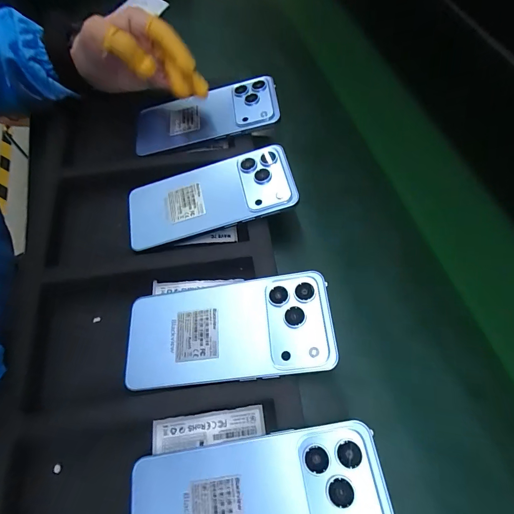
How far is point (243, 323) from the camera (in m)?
0.249
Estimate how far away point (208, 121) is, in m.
0.352
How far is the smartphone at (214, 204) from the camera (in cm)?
30.9
